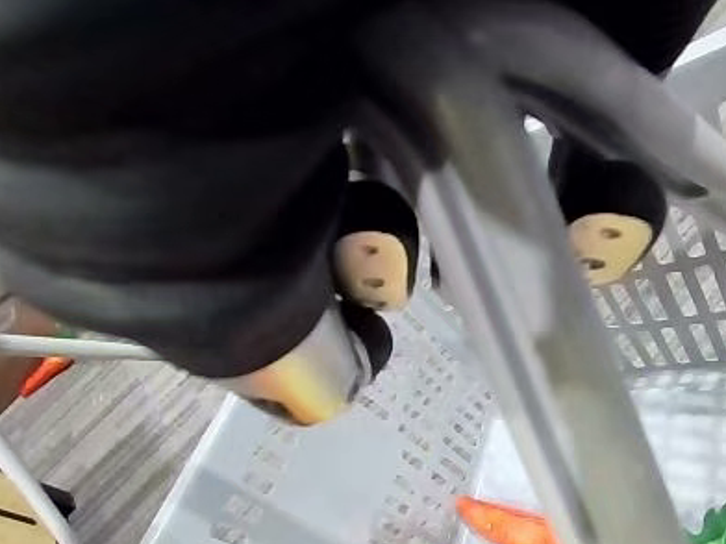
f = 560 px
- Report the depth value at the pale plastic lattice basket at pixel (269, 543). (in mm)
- about 272 mm
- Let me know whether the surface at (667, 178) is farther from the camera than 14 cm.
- nope
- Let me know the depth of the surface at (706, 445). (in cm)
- about 32.5 cm
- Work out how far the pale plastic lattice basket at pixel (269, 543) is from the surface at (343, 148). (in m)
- about 0.253 m
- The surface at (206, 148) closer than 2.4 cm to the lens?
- nope
